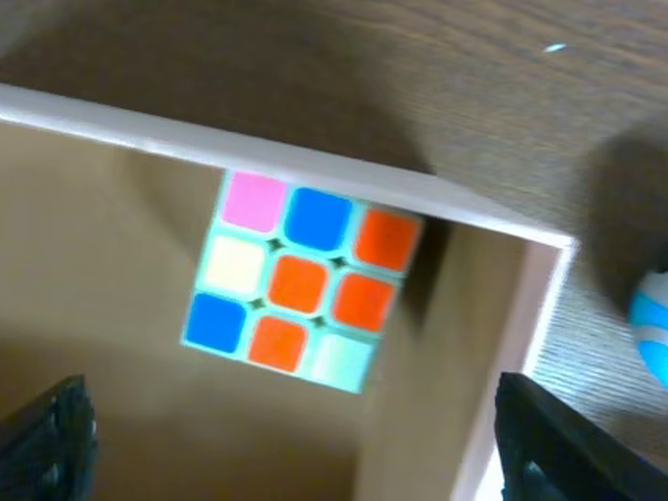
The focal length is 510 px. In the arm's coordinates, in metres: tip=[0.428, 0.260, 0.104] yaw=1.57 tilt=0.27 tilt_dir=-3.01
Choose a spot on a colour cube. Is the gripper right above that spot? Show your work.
Colour cube: pixel (308, 250)
Where the gripper would land: (288, 307)
Gap right in the image: about 0.005 m
Gap up in the image: about 0.017 m
Image right, in the arm's axes = (cos(yaw), sin(yaw)) = (cos(1.57), sin(1.57)) = (0.001, 1.000)
Image up, in the arm's axes = (-sin(yaw), cos(yaw)) = (-1.000, 0.001)
Move = gap right * image right + gap up * image up = 0.005 * (0.001, 1.000) + 0.017 * (-1.000, 0.001) = (-0.017, 0.005) m
Target = tip + move = (0.428, 0.260) + (-0.017, 0.005) = (0.411, 0.265) m
Length of the move = sqrt((-0.017)^2 + 0.005^2) = 0.018 m
Lined up (within 0.02 m)? 0.018 < 0.02, so yes
